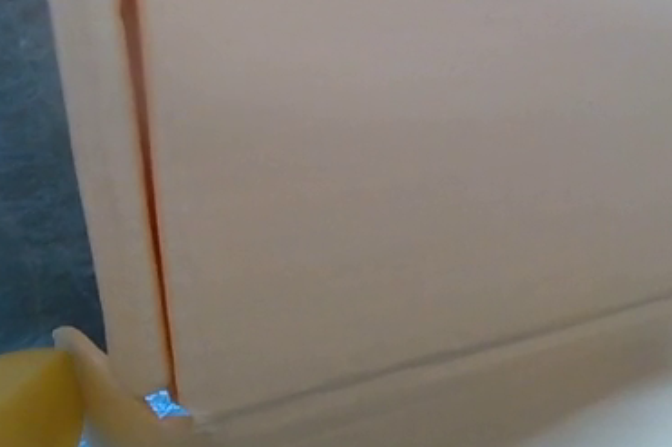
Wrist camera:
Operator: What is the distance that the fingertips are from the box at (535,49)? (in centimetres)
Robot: 4.7
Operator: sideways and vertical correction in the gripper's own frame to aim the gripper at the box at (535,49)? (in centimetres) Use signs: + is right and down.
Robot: 1.8, -4.1
